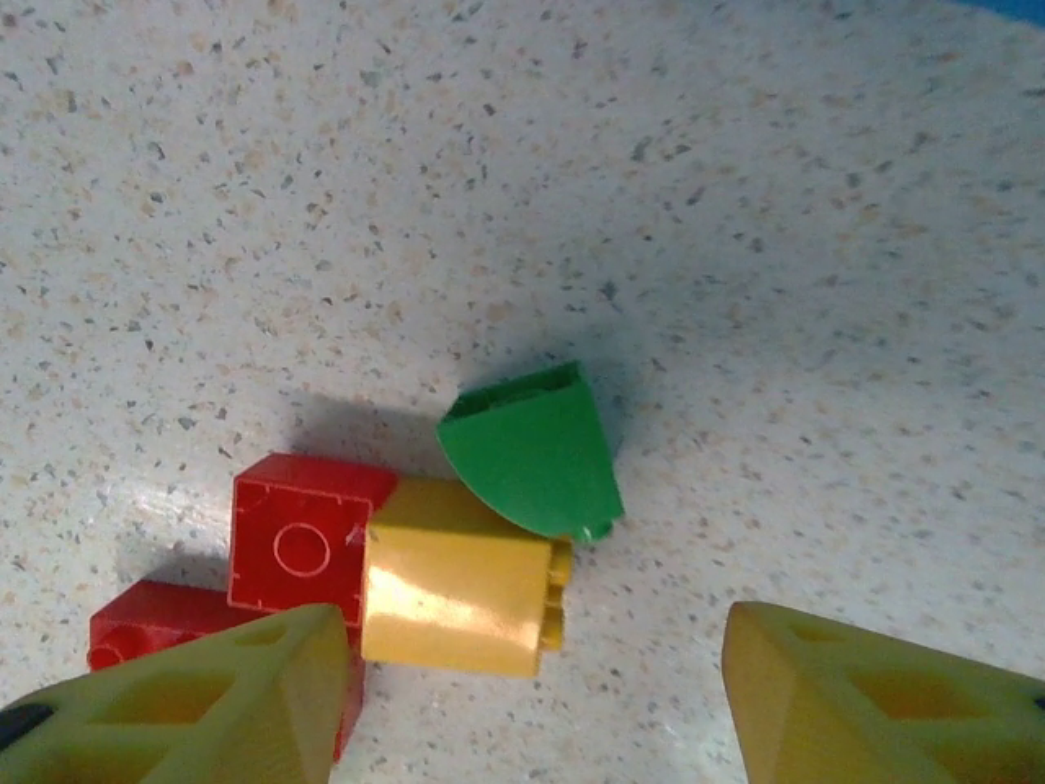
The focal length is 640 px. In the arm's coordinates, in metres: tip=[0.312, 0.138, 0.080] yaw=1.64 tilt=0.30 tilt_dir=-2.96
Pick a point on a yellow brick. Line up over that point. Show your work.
Yellow brick: pixel (456, 596)
Where the gripper would land: (539, 540)
Gap right in the picture ≈ -0.017 m
Gap up in the picture ≈ -0.013 m
Picture right, in the arm's axes = (cos(yaw), sin(yaw)) = (cos(1.64), sin(1.64)) = (-0.069, 0.998)
Picture up, in the arm's axes = (-sin(yaw), cos(yaw)) = (-0.998, -0.069)
Move = gap right × picture right + gap up × picture up = -0.017 × (-0.069, 0.998) + (-0.013) × (-0.998, -0.069) = (0.014, -0.016) m
Target = tip + move = (0.312, 0.138) + (0.014, -0.016) = (0.326, 0.122) m
Length of the move = √(0.014² + (-0.016)²) = 0.021 m
Already lined up (within 0.02 m)? 0.021 ≥ 0.02, so no
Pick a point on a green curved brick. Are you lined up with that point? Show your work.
Green curved brick: pixel (531, 449)
Where the gripper would land: (539, 540)
Gap right in the picture ≈ -0.001 m
Gap up in the picture ≈ 0.019 m
Picture right, in the arm's axes = (cos(yaw), sin(yaw)) = (cos(1.64), sin(1.64)) = (-0.069, 0.998)
Picture up, in the arm's axes = (-sin(yaw), cos(yaw)) = (-0.998, -0.069)
Move = gap right × picture right + gap up × picture up = -0.001 × (-0.069, 0.998) + 0.019 × (-0.998, -0.069) = (-0.019, -0.002) m
Target = tip + move = (0.312, 0.138) + (-0.019, -0.002) = (0.293, 0.136) m
Length of the move = √((-0.019)² + (-0.002)²) = 0.019 m
Lined up (within 0.02 m)? 0.019 < 0.02, so yes
